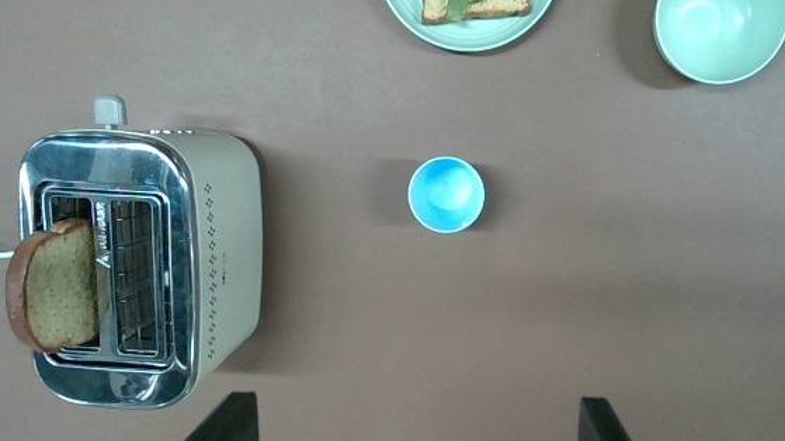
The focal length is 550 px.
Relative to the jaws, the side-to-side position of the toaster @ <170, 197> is 23.1 cm left.
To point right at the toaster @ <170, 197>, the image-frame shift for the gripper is up.
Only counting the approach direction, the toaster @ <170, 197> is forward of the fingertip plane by 30.2 cm.
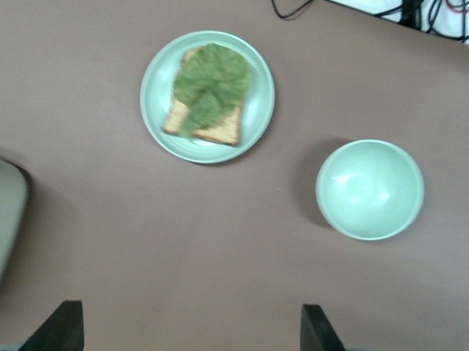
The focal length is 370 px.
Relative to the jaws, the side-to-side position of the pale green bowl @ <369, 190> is 23.2 cm right.
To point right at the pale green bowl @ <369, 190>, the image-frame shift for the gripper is up.
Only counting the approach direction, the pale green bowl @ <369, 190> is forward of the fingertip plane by 37.5 cm.
